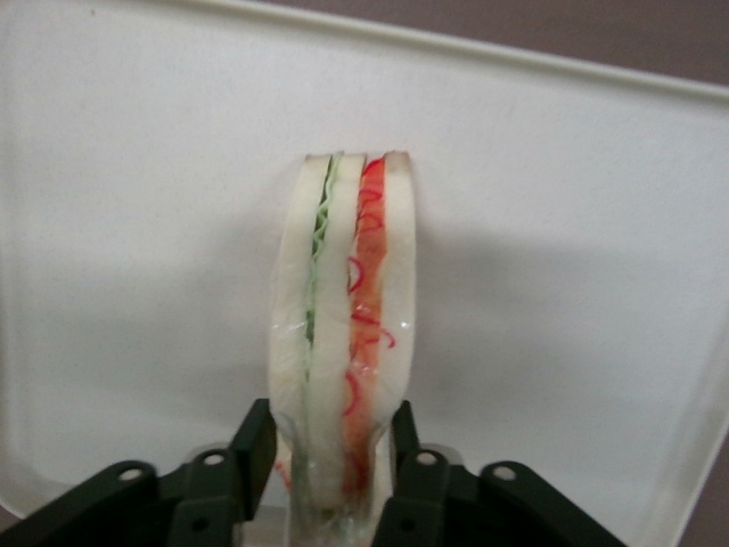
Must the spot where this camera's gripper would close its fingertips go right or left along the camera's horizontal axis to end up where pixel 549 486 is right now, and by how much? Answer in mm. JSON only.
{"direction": "right", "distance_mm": 55}

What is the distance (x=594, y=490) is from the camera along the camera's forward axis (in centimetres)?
24.5

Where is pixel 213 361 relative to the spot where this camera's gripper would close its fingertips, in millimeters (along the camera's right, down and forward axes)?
(-65, -11, 58)

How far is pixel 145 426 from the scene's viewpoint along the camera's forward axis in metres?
0.231

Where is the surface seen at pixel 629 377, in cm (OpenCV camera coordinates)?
(13.5, 5.1, 22.6)

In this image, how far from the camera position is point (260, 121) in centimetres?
19.0

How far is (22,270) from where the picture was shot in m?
0.207

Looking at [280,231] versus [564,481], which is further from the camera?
[564,481]

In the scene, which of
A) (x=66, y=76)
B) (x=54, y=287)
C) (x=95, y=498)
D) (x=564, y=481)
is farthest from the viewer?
(x=564, y=481)

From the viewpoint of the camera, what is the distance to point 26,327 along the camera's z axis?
21.4cm

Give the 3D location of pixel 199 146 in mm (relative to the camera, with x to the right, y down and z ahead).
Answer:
(-73, -58, 192)

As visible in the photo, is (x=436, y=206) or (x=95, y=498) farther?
(x=436, y=206)

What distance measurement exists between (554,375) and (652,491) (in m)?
0.097

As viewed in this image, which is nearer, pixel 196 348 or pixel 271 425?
pixel 271 425

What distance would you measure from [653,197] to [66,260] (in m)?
0.273

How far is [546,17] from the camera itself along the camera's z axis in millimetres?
181

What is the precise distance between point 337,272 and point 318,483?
6.7 cm

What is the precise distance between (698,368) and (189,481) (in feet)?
0.801

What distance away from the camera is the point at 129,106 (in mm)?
188

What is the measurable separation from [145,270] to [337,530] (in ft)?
0.471

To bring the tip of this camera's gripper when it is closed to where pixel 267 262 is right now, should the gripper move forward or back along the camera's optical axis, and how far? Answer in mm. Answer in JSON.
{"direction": "forward", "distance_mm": 44}

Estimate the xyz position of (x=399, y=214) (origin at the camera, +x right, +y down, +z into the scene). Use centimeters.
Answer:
(1.1, -2.2, 15.3)

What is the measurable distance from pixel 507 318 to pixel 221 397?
0.492 feet

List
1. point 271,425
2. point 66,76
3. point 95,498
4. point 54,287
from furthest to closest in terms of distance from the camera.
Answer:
point 54,287 → point 66,76 → point 271,425 → point 95,498

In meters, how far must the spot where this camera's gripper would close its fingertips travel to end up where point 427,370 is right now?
0.074

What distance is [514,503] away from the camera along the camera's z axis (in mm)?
97

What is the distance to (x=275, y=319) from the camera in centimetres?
13.9
